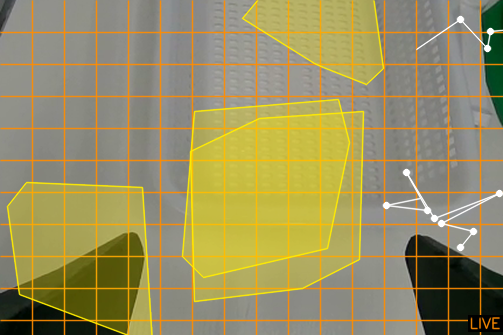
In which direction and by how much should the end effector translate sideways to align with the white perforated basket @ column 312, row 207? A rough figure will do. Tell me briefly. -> About 1 in to the right.
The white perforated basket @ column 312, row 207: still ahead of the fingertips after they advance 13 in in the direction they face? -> No.
